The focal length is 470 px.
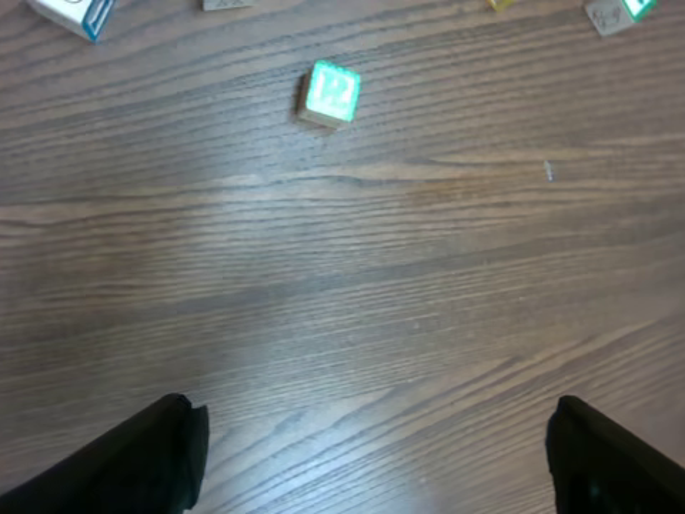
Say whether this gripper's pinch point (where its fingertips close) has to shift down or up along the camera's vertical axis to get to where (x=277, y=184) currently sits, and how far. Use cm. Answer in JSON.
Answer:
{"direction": "up", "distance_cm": 8.1}

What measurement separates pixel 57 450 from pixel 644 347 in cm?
46.5

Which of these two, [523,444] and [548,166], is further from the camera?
[523,444]

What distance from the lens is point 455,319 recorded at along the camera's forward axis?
1.150 ft

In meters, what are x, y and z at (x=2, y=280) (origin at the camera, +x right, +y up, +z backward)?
(-0.193, -0.013, -0.268)

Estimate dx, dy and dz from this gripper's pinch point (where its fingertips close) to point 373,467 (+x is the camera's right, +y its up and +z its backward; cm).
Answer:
(2.0, -12.4, -25.0)

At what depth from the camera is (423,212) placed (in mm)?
334

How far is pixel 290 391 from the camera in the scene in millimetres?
321

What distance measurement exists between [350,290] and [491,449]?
0.18m

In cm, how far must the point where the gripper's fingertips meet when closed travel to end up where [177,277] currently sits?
22.6

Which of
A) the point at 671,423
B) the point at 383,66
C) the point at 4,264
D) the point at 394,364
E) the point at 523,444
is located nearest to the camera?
the point at 4,264

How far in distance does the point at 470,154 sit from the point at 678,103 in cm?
21.1

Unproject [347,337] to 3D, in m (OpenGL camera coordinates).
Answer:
(0.004, -0.057, -0.329)

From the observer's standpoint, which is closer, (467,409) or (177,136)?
(177,136)

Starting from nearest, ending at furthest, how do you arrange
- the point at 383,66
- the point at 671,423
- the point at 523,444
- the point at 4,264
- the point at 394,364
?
the point at 4,264 < the point at 383,66 < the point at 394,364 < the point at 523,444 < the point at 671,423

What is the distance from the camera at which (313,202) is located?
12.26 inches

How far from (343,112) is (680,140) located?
31.7 cm

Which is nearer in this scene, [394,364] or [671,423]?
[394,364]

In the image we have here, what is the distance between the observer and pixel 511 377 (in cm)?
37.1

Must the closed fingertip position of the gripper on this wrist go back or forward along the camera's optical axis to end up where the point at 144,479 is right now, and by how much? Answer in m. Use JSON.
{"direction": "back", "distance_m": 0.018}

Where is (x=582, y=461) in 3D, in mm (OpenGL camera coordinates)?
(42, -36, -79)

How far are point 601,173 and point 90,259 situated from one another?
1.252 feet

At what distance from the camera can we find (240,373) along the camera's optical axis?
31.1 cm

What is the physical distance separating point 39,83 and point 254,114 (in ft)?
0.39

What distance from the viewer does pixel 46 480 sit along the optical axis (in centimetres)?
6.3

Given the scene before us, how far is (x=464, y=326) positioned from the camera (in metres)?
0.35

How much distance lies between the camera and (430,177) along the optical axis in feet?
1.09
